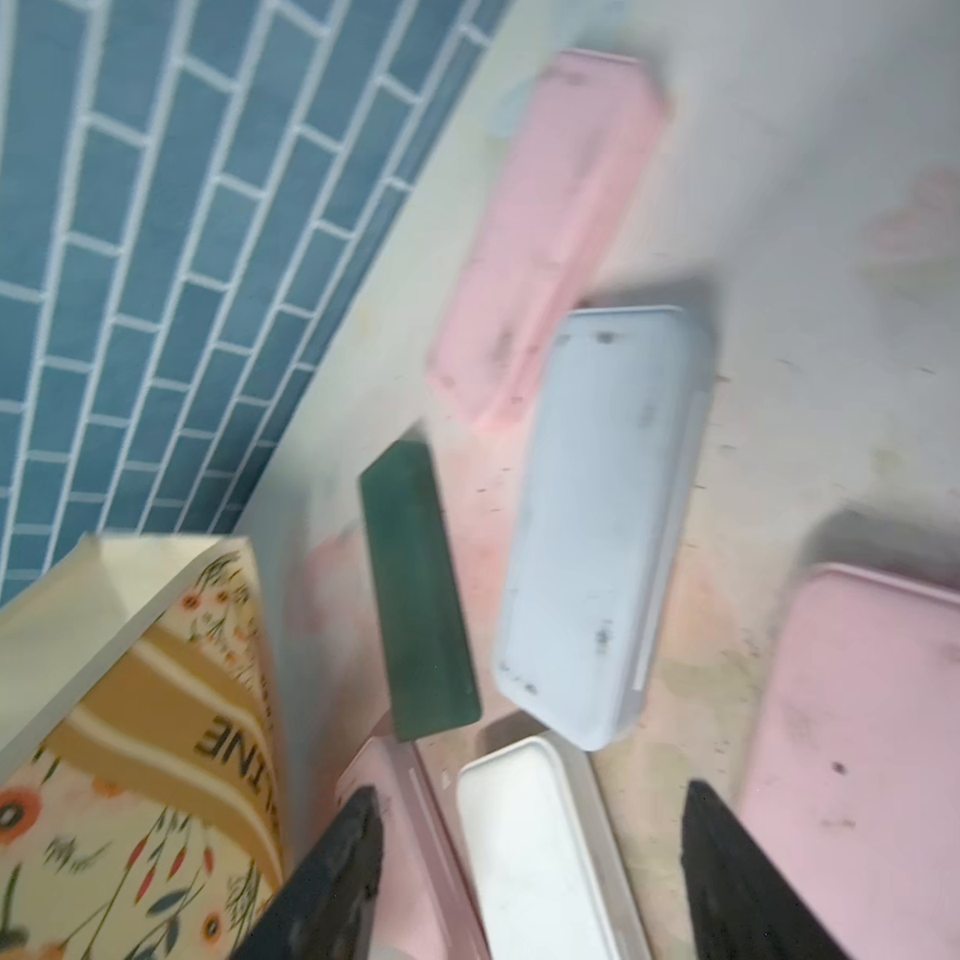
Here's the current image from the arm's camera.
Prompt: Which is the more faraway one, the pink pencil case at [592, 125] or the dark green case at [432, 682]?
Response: dark green case

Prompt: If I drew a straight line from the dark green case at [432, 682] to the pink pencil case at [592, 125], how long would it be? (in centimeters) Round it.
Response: 32

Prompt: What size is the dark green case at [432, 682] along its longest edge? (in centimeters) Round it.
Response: 19

